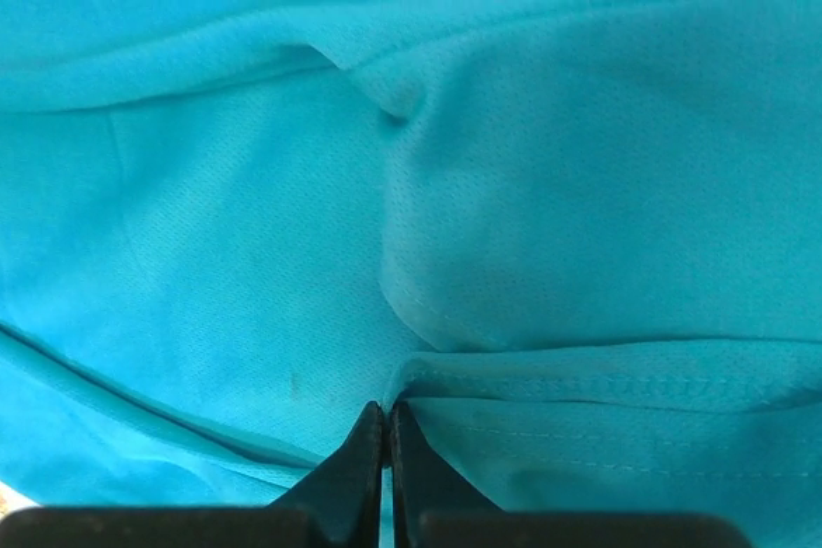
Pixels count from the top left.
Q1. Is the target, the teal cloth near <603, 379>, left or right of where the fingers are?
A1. Right.

